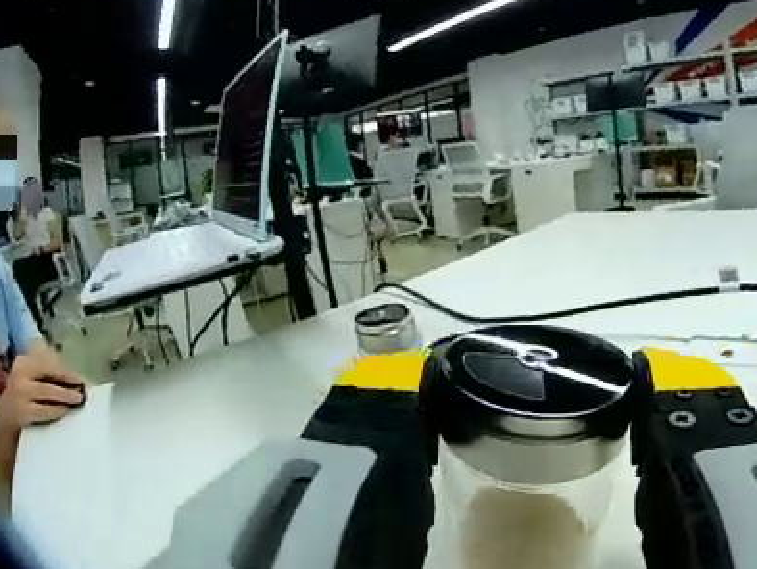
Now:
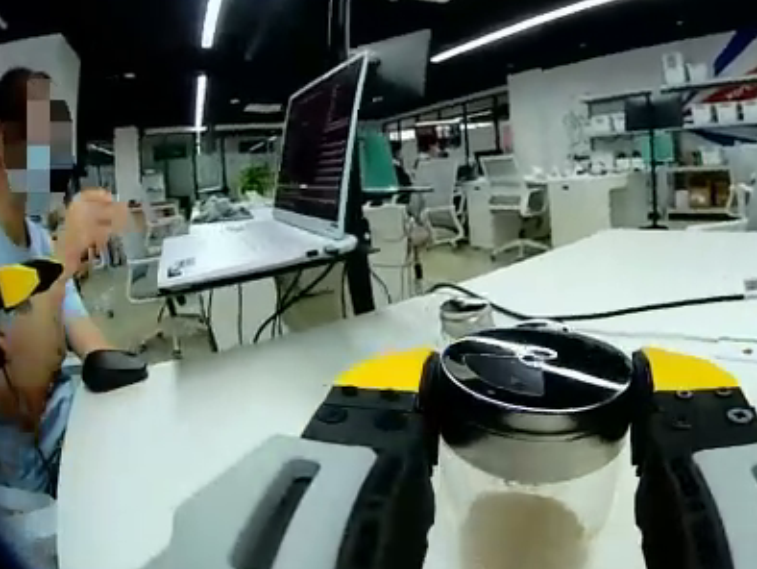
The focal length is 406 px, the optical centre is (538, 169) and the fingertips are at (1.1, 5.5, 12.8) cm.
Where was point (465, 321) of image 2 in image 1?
[384, 335]
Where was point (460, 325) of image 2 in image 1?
[378, 339]
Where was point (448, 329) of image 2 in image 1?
[365, 343]
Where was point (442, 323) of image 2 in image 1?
[358, 336]
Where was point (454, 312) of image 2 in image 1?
[368, 325]
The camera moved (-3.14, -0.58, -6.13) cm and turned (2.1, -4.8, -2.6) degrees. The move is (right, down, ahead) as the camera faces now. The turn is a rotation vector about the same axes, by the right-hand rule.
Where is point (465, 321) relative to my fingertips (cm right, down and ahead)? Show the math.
Match in image 1: (384, 335)
Lens distortion: too large to triangulate
Depth: about 31.0 cm
Right of the camera: about -5.9 cm
Down from the camera: about 12.4 cm
From the fingertips = (right, down, depth) - fingertips = (-5.9, 12.4, 31.0) - (1.1, 5.5, 12.8) = (-7.0, 6.9, 18.2) cm
If I closed now, would that point be between the fingertips? no
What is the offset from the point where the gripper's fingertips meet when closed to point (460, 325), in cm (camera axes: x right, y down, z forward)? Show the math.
Match in image 1: (378, 339)
Lens distortion: too large to triangulate
Depth: about 30.9 cm
Right of the camera: about -6.4 cm
Down from the camera: about 12.8 cm
From the fingertips = (right, down, depth) - fingertips = (-6.4, 12.8, 30.9) - (1.1, 5.5, 12.8) = (-7.5, 7.3, 18.1) cm
If I closed now, would that point be between the fingertips? no
